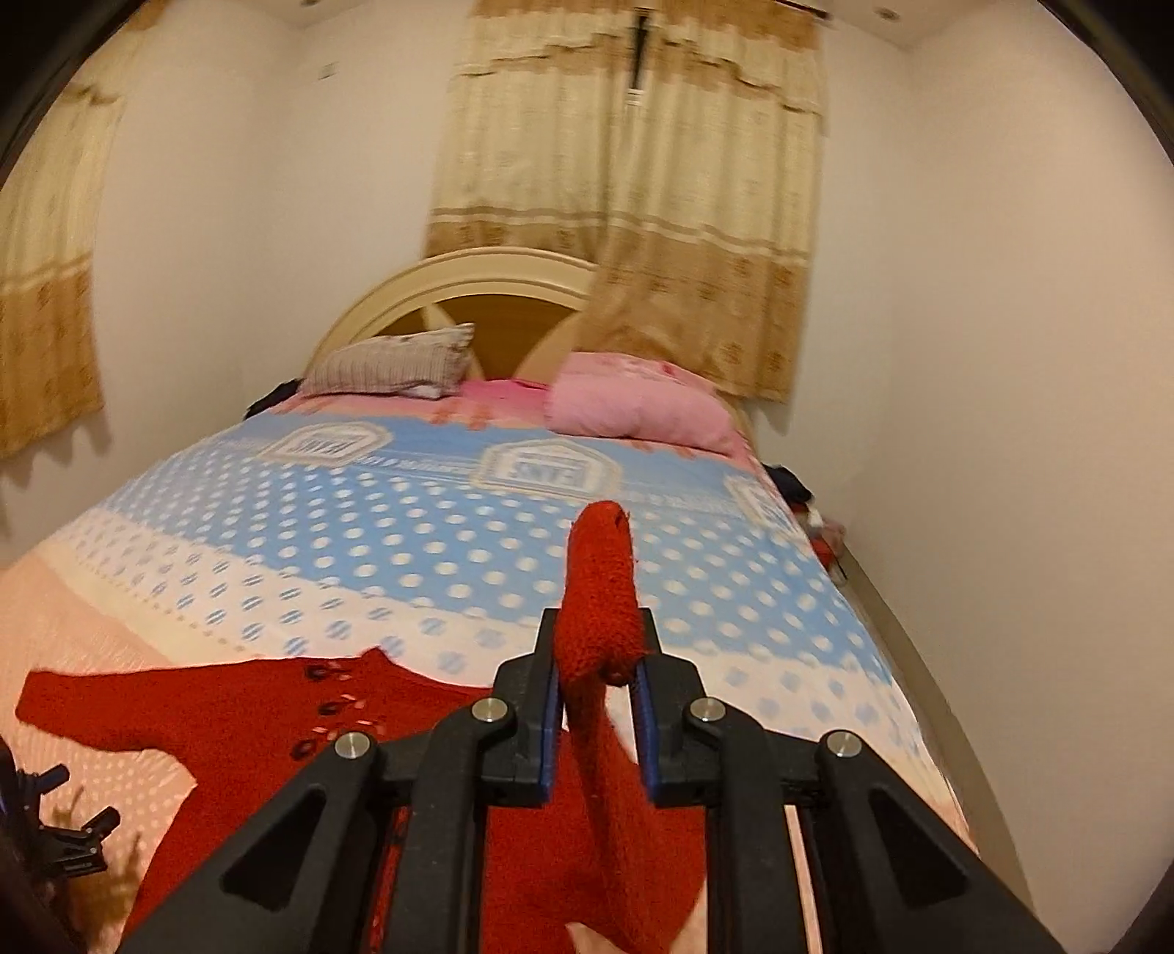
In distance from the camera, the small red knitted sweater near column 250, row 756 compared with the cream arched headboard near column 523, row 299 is closer.
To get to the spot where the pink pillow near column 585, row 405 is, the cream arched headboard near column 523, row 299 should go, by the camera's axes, 240 mm right, 502 mm down and 335 mm back.
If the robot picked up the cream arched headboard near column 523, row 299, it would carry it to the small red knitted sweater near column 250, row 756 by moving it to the left in the frame.
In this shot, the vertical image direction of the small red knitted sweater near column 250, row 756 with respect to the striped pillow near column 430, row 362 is down.
